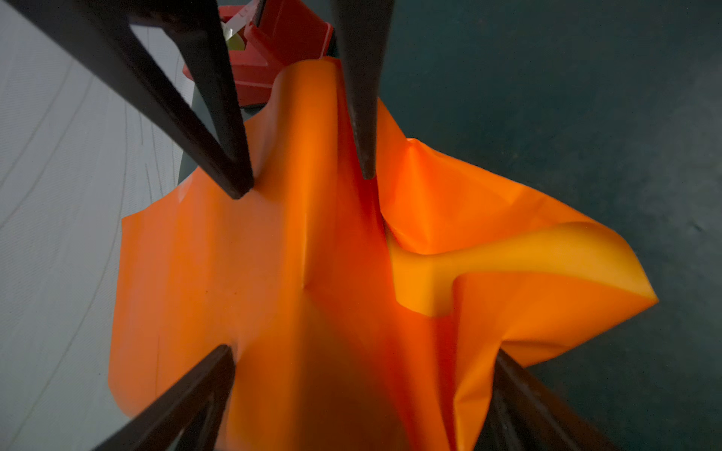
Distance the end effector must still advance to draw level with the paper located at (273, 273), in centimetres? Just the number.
0.6
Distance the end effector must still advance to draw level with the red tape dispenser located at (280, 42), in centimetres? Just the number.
16.4
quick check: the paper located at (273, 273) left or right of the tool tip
left
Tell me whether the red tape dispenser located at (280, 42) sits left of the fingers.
Yep.
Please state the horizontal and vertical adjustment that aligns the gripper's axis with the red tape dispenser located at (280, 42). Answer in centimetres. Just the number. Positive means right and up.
-5.8, 11.4
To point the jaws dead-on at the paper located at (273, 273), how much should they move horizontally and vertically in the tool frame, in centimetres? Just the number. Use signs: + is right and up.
-2.8, 3.5
